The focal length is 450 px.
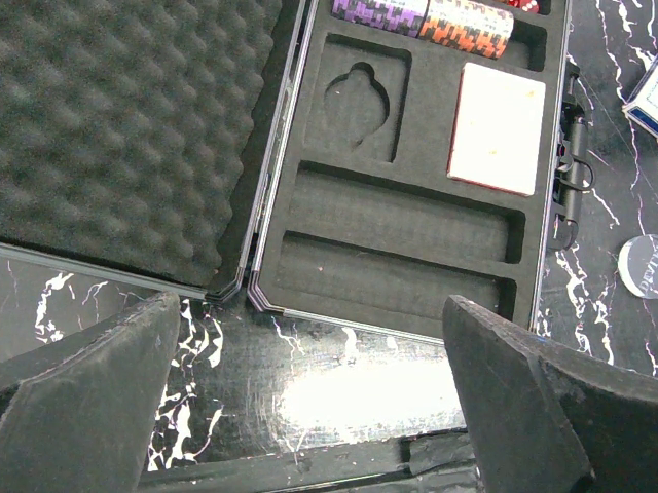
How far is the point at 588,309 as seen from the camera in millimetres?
392

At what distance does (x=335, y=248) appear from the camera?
1.079 ft

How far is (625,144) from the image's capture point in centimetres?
42.2

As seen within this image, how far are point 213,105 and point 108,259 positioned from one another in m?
0.122

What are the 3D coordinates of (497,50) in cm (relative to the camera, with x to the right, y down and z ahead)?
(12.9, -15.0, 34.4)

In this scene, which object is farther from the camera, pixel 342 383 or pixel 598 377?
pixel 342 383

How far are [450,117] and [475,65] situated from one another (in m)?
0.046

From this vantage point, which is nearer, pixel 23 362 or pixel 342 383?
pixel 23 362

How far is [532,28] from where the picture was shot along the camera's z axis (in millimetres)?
365

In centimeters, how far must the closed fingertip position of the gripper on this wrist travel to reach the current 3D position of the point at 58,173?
15.7

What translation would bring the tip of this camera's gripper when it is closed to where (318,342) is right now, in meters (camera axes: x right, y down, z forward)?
(-0.002, 0.057, 0.201)

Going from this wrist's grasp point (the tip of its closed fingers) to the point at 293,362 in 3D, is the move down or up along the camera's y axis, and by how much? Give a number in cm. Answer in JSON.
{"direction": "down", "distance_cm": 7.1}

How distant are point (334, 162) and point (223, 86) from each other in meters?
0.091

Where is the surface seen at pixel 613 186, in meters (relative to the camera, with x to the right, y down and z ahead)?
(0.261, -0.055, 0.413)

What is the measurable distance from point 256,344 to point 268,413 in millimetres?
53

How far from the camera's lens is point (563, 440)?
7.6 cm

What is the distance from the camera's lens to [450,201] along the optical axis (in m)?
0.341

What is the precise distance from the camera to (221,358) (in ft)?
1.102

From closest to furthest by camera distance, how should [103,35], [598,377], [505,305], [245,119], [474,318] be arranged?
[598,377]
[474,318]
[103,35]
[245,119]
[505,305]

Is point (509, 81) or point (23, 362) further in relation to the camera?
point (509, 81)

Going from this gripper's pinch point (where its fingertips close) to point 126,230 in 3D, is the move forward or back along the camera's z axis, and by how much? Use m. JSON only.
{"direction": "forward", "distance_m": 0.099}

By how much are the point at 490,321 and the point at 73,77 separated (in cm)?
22.8

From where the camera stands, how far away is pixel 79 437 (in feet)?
0.283

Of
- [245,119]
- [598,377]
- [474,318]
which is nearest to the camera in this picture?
[598,377]

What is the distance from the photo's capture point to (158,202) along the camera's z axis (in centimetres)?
26.5

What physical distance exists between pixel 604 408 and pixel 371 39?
1.064ft

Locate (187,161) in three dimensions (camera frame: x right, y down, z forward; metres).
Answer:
(-0.090, -0.054, 0.279)
